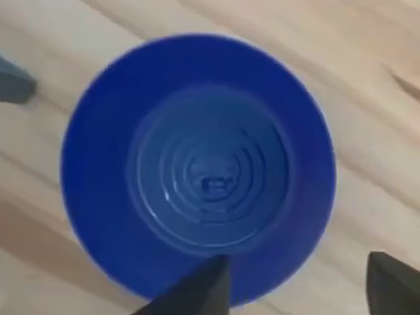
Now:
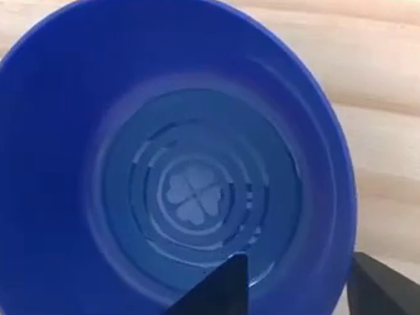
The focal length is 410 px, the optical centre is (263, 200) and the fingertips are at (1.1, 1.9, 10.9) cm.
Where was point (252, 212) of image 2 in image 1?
[245, 195]
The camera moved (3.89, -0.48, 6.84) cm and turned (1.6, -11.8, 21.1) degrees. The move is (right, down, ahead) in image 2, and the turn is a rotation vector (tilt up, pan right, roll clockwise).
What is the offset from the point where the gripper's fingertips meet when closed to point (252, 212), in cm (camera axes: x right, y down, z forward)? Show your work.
Same point in image 1: (245, 195)
Lens distortion: small
Without the rotation = (245, 195) rotated by (-1.6, 11.8, -21.1) degrees = (330, 198)
Disparity in x = 330 − 252 = 78 px
Pixels from centre = 330 − 263 = 67 px
Depth = (focal length × move right − pixels from centre × move ahead) ÷ disparity = (410 × 3.89 − 67 × 6.84) ÷ 78 = (1594.9 − 458.28) ÷ 78 = 1136.62 ÷ 78 = 14.6 cm
Right of the camera = (x − centre x) × depth ÷ focal length = (252 − 263) × 14.6 ÷ 410 = -0.4 cm
Down from the camera = (y − centre y) × depth ÷ focal length = (212 − 200) × 14.6 ÷ 410 = 0.4 cm
From the fingertips = (right, down, depth) − fingertips = (-0.4, 0.4, 14.6) − (1.1, 1.9, 10.9) = (-1.5, -1.5, 3.7) cm
Between the fingers? no
